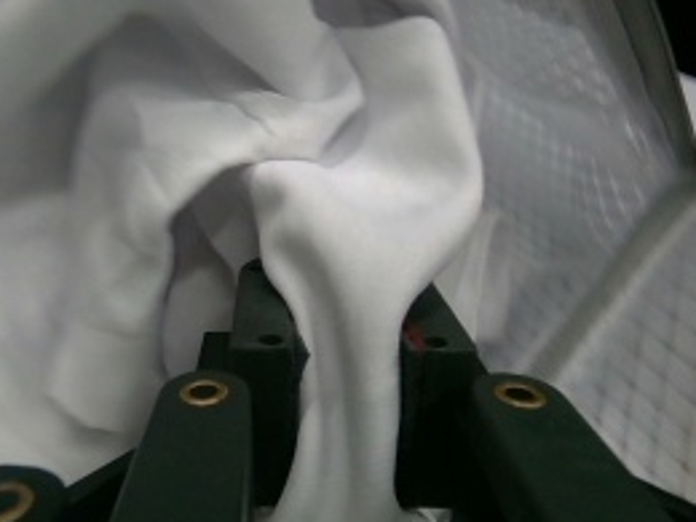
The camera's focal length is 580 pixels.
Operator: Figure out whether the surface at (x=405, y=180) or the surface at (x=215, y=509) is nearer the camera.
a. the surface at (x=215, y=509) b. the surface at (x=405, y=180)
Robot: a
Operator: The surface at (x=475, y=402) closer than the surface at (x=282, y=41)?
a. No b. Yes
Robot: b
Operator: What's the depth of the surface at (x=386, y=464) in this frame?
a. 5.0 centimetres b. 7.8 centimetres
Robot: b
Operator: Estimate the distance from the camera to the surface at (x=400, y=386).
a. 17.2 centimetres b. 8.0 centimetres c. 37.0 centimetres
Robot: b
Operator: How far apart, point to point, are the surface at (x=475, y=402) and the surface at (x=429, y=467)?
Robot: 1.4 centimetres
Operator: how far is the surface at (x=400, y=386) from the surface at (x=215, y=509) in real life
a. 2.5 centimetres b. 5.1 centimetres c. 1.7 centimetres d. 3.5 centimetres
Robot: d
